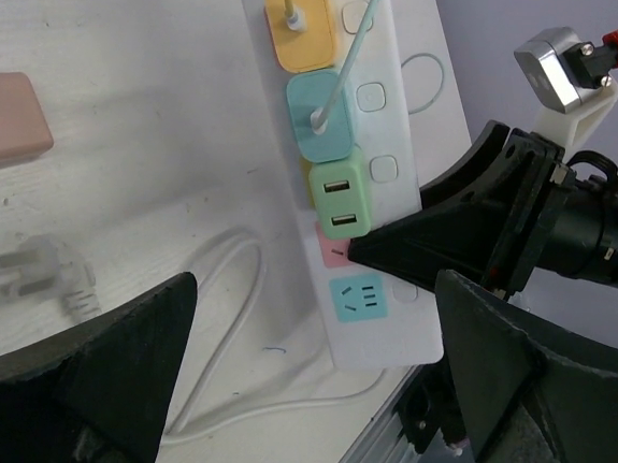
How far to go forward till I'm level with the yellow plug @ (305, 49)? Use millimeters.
93 mm.
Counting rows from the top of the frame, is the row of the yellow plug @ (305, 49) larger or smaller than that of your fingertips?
Smaller.
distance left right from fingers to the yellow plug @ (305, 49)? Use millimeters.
6 mm left.
